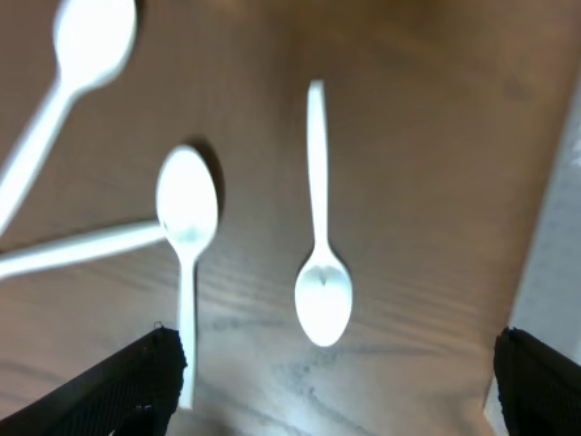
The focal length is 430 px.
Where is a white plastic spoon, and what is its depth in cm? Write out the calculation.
Location: (188, 201)
Edge pixels: (187, 146), (187, 407)
Apparent span = 407 - 146 = 261 px
Actual span ≈ 17.1 cm
Depth = focal length * actual span / apparent span = 430 * 17.1 / 261 = 28.2 cm
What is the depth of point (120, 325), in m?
0.27
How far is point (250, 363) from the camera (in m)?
0.28
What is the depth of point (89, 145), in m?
0.25
